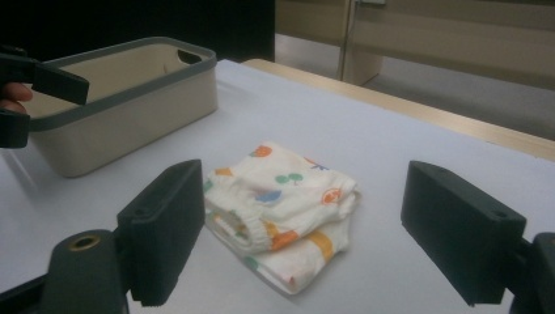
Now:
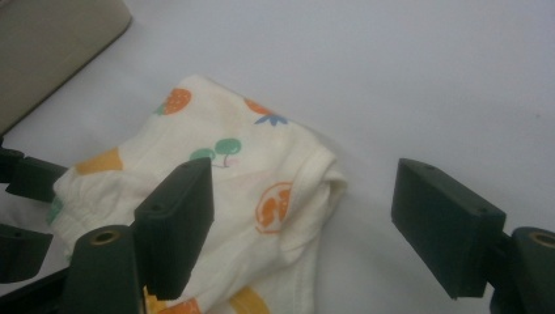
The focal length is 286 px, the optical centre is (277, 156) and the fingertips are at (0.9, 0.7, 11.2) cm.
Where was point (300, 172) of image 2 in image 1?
[342, 186]
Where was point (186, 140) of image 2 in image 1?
[271, 170]
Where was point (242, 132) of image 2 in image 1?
[303, 171]
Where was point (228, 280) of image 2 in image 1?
[311, 222]
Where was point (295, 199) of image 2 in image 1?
[342, 194]
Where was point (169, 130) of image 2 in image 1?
[259, 164]
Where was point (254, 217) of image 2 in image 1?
[321, 201]
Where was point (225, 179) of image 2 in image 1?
[297, 189]
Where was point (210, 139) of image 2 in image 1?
[285, 172]
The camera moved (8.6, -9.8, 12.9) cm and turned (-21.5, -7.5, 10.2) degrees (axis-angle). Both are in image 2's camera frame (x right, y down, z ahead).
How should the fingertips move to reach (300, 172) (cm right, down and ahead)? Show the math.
Match in image 1: (342, 186)
Lens distortion: small
Without the rotation = (342, 186) rotated by (21.5, 7.5, -10.2) degrees = (381, 59)
Shift in y = 59 - 172 = -113 px
Pixels from centre = 59 - 156 = -97 px
Depth = (focal length * move down - pixels from centre * move ahead) / shift = (286 * (-9.8) - (-97) * 12.9) / (-113) = (-2802.8 - (-1251.3)) / (-113) = -1551.5 / (-113) = 13.7 cm
Right of the camera = (x - centre x) * depth / focal length = (300 - 277) * 13.7 / 286 = 1.1 cm
Down from the camera = (y - centre y) * depth / focal length = (172 - 156) * 13.7 / 286 = 0.8 cm
Offset = (right, down, depth) - fingertips = (1.1, 0.8, 13.7) - (0.9, 0.7, 11.2) = (0.2, 0.1, 2.5) cm
If I closed now, would that point be between the fingertips? no
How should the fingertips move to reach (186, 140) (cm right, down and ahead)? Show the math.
Match in image 1: (271, 170)
Lens distortion: small
Without the rotation = (271, 170) rotated by (21.5, 7.5, -10.2) degrees = (302, 57)
Shift in x = 302 - 186 = 116 px
Pixels from centre = 302 - 277 = 25 px
Depth = (focal length * move right - pixels from centre * move ahead) / shift = (286 * 8.6 - 25 * 12.9) / 116 = (2459.6 - 322.5) / 116 = 2137.1 / 116 = 18.4 cm
Right of the camera = (x - centre x) * depth / focal length = (186 - 277) * 18.4 / 286 = -5.9 cm
Down from the camera = (y - centre y) * depth / focal length = (140 - 156) * 18.4 / 286 = -1.0 cm
Offset = (right, down, depth) - fingertips = (-5.9, -1.0, 18.4) - (0.9, 0.7, 11.2) = (-6.8, -1.7, 7.2) cm
If I closed now, would that point be between the fingertips? no
